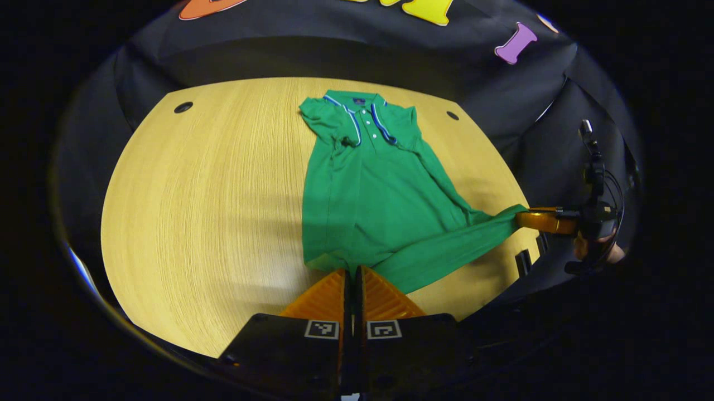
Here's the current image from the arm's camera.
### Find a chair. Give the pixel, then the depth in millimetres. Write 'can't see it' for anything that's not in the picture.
can't see it

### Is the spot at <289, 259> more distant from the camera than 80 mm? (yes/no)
yes

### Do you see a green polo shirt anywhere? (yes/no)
yes

